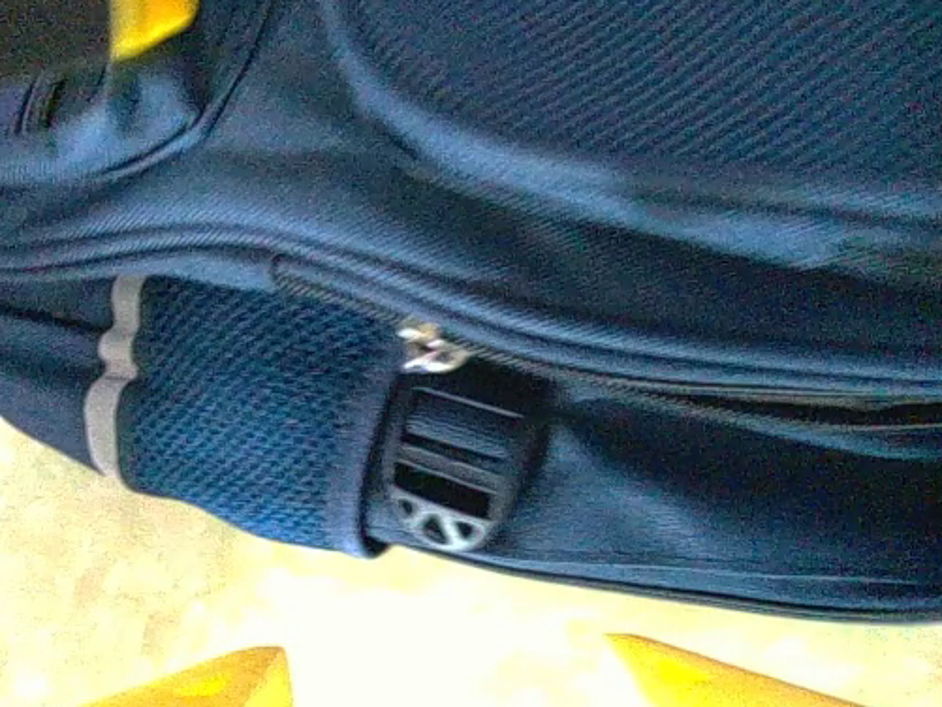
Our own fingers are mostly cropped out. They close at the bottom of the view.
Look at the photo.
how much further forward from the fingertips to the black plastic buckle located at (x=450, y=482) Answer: Approx. 63 mm.
